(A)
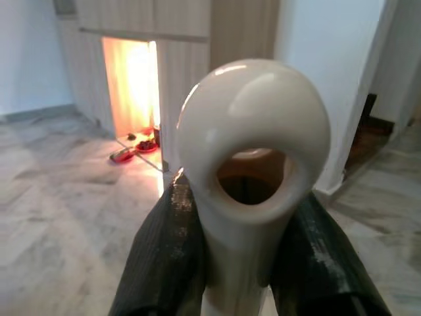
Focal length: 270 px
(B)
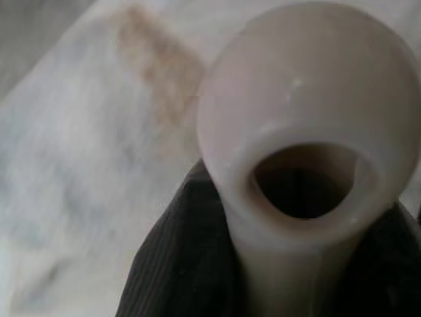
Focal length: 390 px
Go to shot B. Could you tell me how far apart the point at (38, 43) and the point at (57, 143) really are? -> approx 16 cm
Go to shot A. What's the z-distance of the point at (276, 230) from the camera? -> Roughly 6 cm from the viewpoint.
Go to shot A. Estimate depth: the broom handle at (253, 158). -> Looks like 6 cm.
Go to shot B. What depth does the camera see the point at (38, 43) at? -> 63 cm or so.
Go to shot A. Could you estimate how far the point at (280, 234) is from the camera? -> It's roughly 6 cm from the lens.
